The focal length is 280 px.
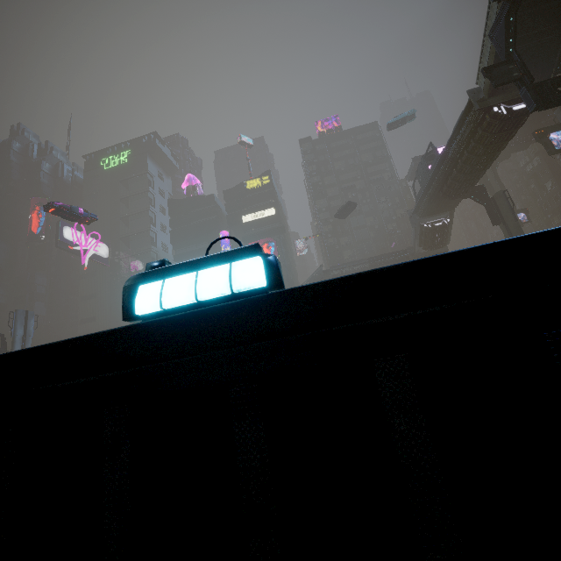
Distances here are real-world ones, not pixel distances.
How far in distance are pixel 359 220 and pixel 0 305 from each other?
9292cm

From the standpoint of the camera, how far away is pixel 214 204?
2635 inches

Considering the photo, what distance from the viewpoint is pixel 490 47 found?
19.1m

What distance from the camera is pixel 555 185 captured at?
55.5 m

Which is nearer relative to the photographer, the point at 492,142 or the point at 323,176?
the point at 492,142

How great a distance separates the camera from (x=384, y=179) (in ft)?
188

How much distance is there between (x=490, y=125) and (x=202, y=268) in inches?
1116

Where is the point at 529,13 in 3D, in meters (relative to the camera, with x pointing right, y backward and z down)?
(15.56, -17.50, -16.65)

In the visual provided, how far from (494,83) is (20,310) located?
54.4 metres

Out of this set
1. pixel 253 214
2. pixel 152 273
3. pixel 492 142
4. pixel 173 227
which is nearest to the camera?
pixel 152 273

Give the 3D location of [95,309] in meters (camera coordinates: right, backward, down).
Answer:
(-45.84, -69.69, 7.30)

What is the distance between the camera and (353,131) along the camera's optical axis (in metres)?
63.6

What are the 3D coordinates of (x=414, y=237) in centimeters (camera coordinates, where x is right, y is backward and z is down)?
(1979, -4153, -642)

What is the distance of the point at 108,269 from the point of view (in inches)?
2840

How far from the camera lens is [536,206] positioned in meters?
62.3

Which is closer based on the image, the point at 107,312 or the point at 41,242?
the point at 107,312

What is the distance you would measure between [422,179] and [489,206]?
7663mm

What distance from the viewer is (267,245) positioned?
58.0m

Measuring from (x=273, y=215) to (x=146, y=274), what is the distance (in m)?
60.5

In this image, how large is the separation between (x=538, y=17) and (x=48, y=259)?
9910 centimetres

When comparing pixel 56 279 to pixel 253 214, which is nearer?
pixel 253 214

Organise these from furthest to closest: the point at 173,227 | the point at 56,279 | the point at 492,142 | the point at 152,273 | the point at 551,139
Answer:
1. the point at 56,279
2. the point at 173,227
3. the point at 551,139
4. the point at 492,142
5. the point at 152,273

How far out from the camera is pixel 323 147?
64312 mm
